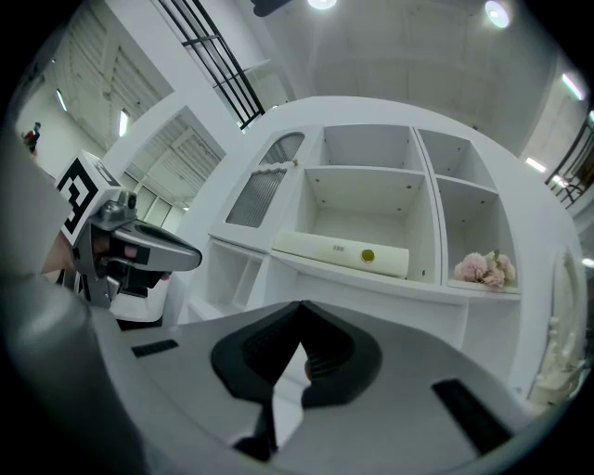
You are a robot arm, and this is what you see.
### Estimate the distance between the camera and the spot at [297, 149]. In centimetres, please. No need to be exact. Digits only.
51

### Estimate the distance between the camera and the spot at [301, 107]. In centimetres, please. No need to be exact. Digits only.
143

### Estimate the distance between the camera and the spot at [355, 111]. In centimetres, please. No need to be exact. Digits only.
97

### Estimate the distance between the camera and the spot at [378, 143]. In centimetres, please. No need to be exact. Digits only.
51

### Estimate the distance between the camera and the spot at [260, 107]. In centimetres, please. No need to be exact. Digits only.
210

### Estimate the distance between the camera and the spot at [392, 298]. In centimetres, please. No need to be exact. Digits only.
41

